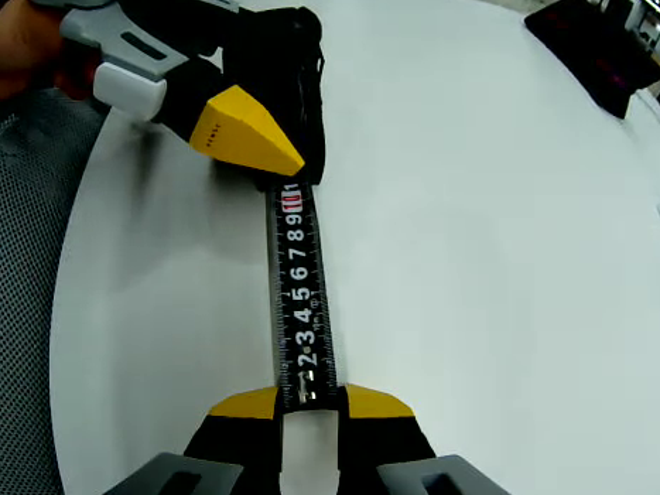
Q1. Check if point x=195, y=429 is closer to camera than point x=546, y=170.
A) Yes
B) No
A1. A

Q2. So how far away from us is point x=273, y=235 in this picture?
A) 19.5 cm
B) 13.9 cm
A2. B

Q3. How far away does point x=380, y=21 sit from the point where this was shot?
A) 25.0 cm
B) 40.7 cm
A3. A

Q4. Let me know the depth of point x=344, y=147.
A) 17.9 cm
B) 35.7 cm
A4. A

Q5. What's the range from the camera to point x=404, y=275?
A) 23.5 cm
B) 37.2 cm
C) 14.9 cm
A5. C

